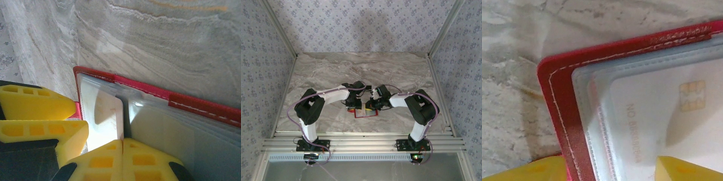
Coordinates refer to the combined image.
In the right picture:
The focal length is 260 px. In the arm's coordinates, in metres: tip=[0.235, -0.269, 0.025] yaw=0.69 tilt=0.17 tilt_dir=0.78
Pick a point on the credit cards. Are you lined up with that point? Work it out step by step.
Credit cards: pixel (682, 126)
Spot straight below the gripper: (608, 162)
Gap right in the picture ≈ 0.027 m
Gap up in the picture ≈ 0.015 m
Picture right, in the arm's axes = (cos(yaw), sin(yaw)) = (cos(0.69), sin(0.69)) = (0.771, 0.637)
Picture up, in the arm's axes = (-sin(yaw), cos(yaw)) = (-0.637, 0.771)
Move = gap right × picture right + gap up × picture up = 0.027 × (0.771, 0.637) + 0.015 × (-0.637, 0.771) = (0.011, 0.029) m
Target = tip + move = (0.235, -0.269) + (0.011, 0.029) = (0.246, -0.240) m
Length of the move = √(0.011² + 0.029²) = 0.031 m
Lined up (within 0.02 m)? 0.031 ≥ 0.02, so no
